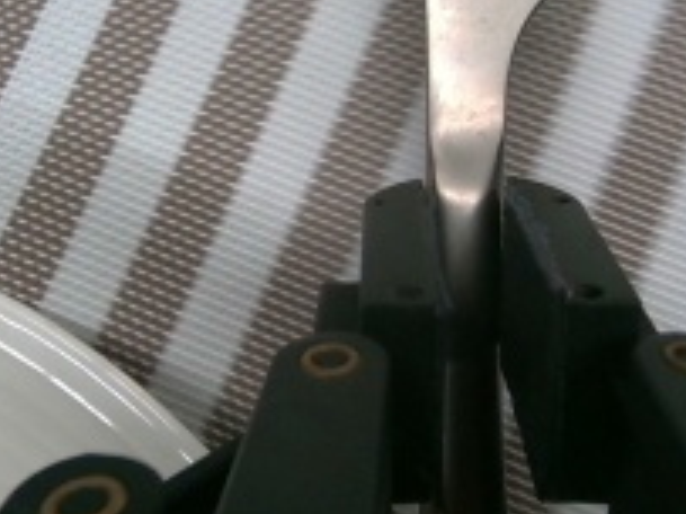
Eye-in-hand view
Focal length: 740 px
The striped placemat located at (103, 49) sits 13 centimetres from the camera.
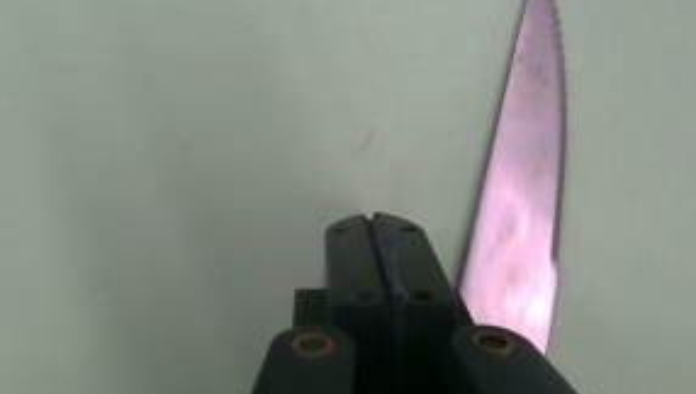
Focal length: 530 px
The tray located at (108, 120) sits 13 centimetres from the camera.
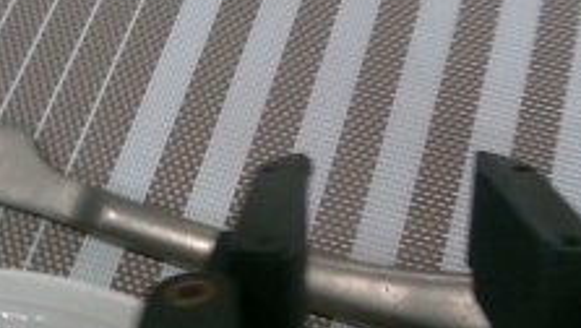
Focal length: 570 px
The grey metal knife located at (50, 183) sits 16 centimetres from the camera.
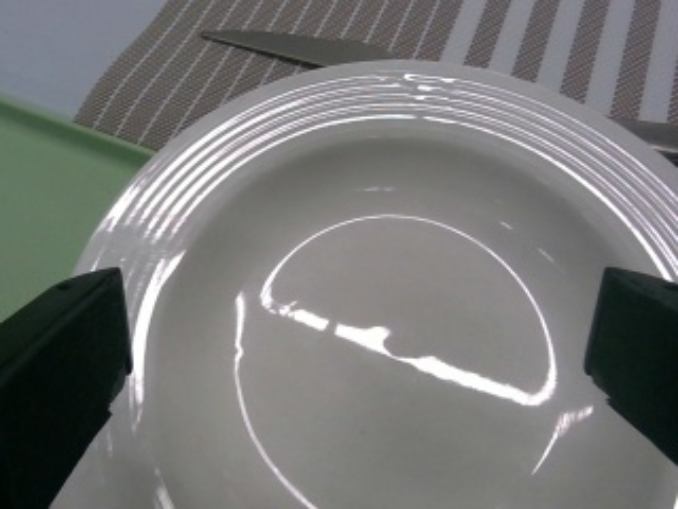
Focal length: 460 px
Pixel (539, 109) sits 17 centimetres from the camera.
